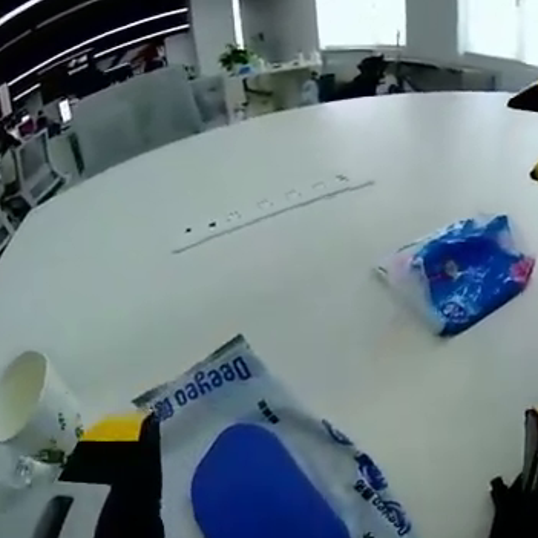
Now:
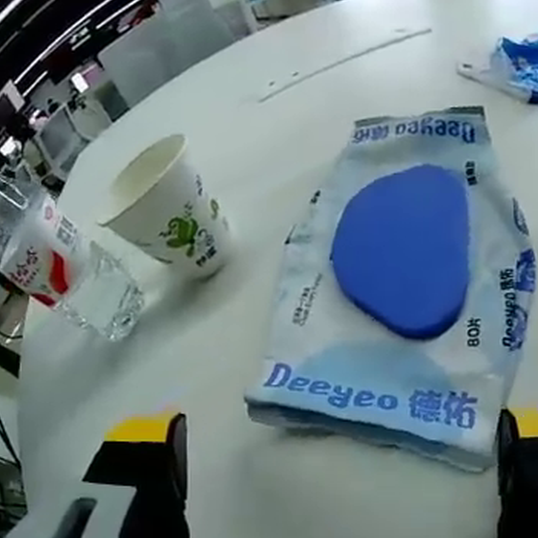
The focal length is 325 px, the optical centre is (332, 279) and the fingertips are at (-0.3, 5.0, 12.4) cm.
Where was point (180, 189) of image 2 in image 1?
[45, 426]
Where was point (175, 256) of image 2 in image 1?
[51, 466]
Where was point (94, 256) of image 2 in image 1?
out of view
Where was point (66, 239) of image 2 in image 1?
out of view
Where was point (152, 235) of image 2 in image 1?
[28, 454]
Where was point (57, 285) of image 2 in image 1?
out of view
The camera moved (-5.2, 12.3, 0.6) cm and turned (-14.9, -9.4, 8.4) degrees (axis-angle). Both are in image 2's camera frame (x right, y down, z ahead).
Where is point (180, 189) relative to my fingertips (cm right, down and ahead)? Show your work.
In image 1: (45, 426)
Lens distortion: too large to triangulate
Estimated depth ≈ 15.9 cm
Right of the camera ≈ -8.3 cm
Down from the camera ≈ -5.0 cm
From the fingertips = (right, down, depth) − fingertips = (-8.3, -5.0, 15.9) − (-0.3, 5.0, 12.4) = (-8.0, -10.0, 3.5) cm
Between the fingers? no
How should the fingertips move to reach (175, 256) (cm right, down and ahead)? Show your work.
In image 1: (51, 466)
Lens distortion: too large to triangulate
Estimated depth ≈ 18.1 cm
Right of the camera ≈ -9.5 cm
Down from the camera ≈ -1.4 cm
From the fingertips = (right, down, depth) − fingertips = (-9.5, -1.4, 18.1) − (-0.3, 5.0, 12.4) = (-9.2, -6.4, 5.7) cm
Between the fingers? no
